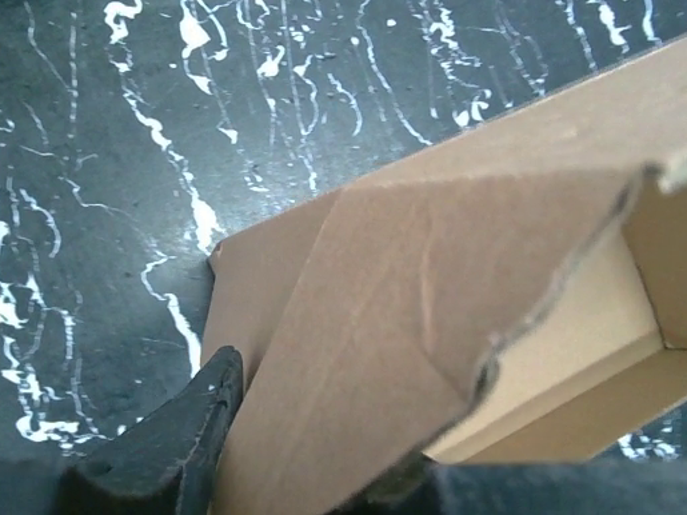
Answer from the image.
Prompt: How far is the spot at pixel (92, 126) from me, looking through this camera in millimetres?
Response: 312 mm.

Prompt: how far is the spot at pixel (22, 59) from the spot at pixel (51, 400) in real life
Answer in millimetres.
Response: 190 mm.

Prompt: Judging from the image, how far is the spot at pixel (91, 283) from the spot at pixel (322, 379) in millimetres?
Response: 258 mm.

Prompt: Please report the distance between the lens and the spot at pixel (51, 400). Answer in millimetres.
Response: 297 mm.

Prompt: What's the z-distance of the spot at pixel (322, 379) from the camera in millimetres?
Response: 89 mm.

Prompt: Work out which of the spot at pixel (91, 283) and the spot at pixel (207, 424) is closer to the camera.
Response: The spot at pixel (207, 424).

Prompt: I'd like the distance from the camera to the spot at pixel (500, 239). Answer in millimetres.
Response: 70 mm.

Prompt: Determine the distance from the spot at pixel (500, 239) to the spot at pixel (207, 424). Answer in millimetres.
Response: 53 mm.

